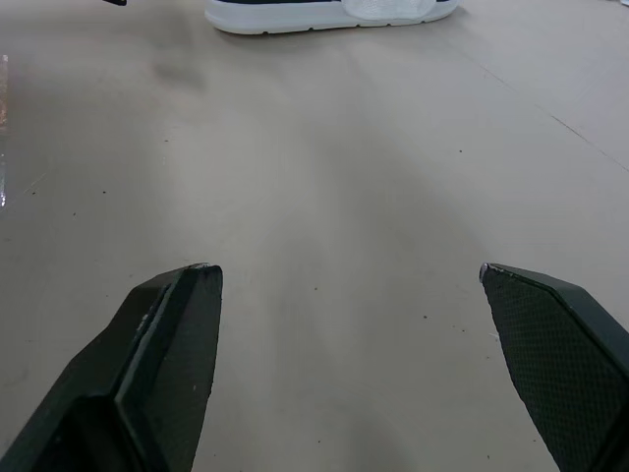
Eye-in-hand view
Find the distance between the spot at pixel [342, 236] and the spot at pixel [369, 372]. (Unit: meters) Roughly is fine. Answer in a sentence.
From the spot at pixel [342, 236] to the spot at pixel [369, 372] it is 0.07 m.
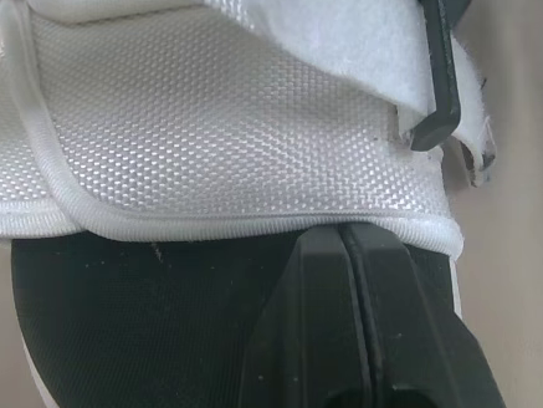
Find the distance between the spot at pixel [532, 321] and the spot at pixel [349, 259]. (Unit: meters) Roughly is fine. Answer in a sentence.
From the spot at pixel [532, 321] to the spot at pixel [349, 259] it is 0.06 m.
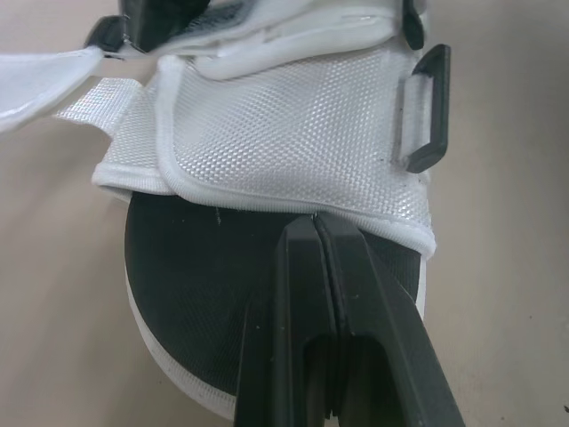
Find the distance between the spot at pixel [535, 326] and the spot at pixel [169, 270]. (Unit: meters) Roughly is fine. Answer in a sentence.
From the spot at pixel [535, 326] to the spot at pixel [169, 270] it is 0.11 m.
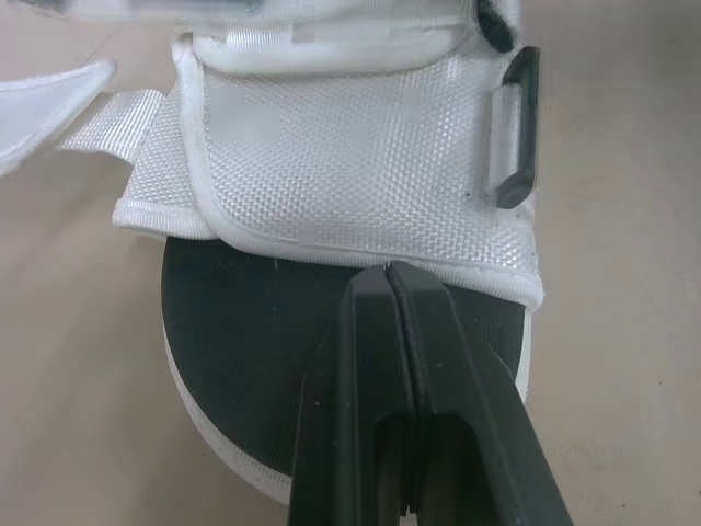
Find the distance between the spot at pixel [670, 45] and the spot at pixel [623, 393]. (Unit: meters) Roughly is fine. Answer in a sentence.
From the spot at pixel [670, 45] to the spot at pixel [623, 393] it is 0.16 m.
